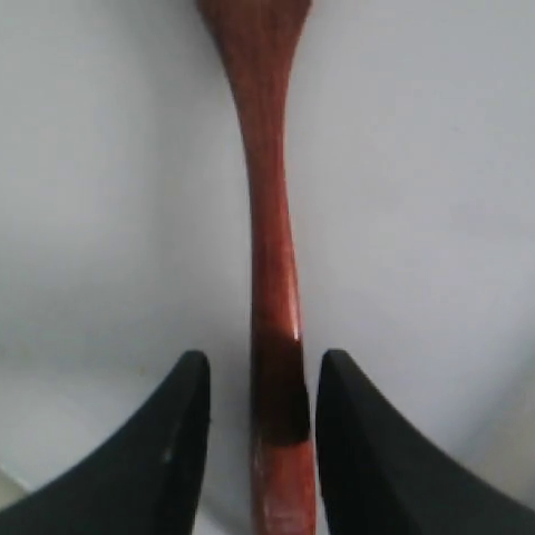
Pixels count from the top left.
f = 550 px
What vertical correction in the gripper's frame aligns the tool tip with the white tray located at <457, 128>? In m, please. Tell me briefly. It's 0.052 m up in the gripper's frame.
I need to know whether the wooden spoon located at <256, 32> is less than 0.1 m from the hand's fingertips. yes
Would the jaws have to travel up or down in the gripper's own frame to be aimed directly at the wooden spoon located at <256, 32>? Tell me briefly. It's up in the gripper's frame.
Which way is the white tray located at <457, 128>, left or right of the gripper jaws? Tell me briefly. right
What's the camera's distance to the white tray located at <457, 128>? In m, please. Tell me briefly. Depth: 0.127 m.
